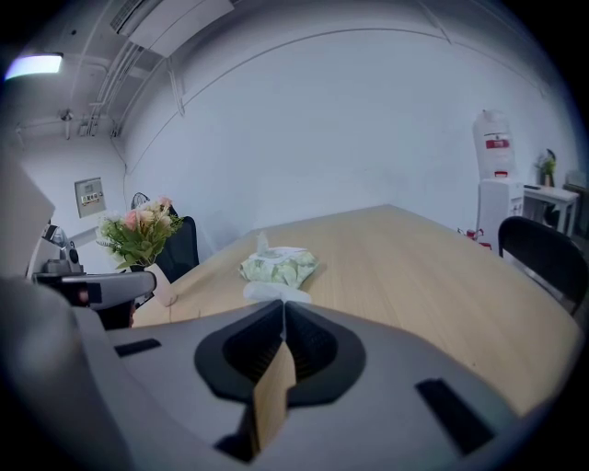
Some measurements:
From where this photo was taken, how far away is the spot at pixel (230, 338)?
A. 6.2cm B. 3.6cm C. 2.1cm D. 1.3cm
A. 6.2cm
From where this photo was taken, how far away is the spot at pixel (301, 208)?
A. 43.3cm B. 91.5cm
B. 91.5cm
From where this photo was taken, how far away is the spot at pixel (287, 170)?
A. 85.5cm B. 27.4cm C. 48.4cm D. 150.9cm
A. 85.5cm
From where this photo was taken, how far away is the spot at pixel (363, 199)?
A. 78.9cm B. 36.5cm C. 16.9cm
A. 78.9cm
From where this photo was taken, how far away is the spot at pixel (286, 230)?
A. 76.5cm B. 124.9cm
A. 76.5cm
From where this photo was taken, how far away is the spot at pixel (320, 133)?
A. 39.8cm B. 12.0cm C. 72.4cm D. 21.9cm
C. 72.4cm
